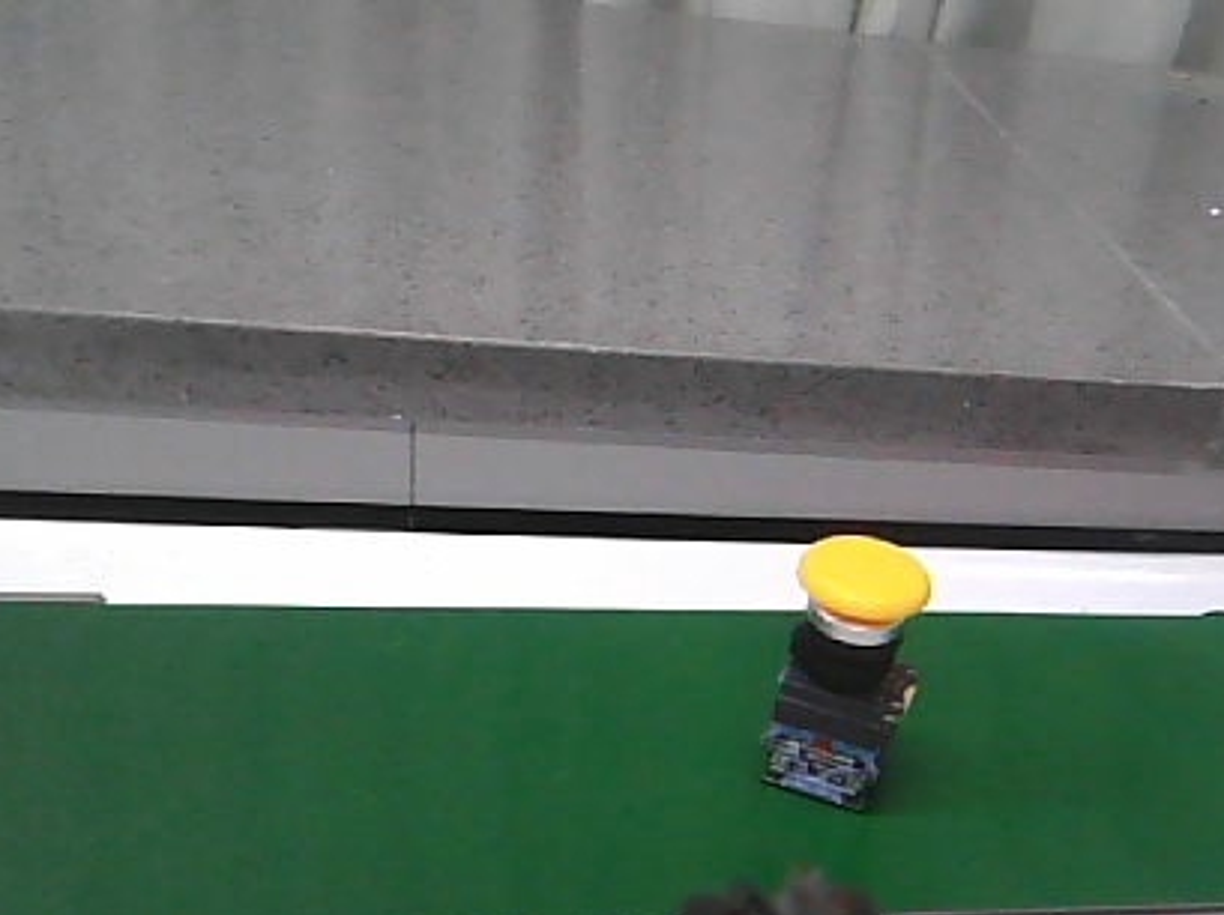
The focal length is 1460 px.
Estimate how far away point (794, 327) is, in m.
0.669
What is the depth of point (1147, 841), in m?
0.447
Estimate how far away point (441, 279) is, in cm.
65.6
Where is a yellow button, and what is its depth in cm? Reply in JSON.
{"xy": [857, 575], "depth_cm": 39.8}
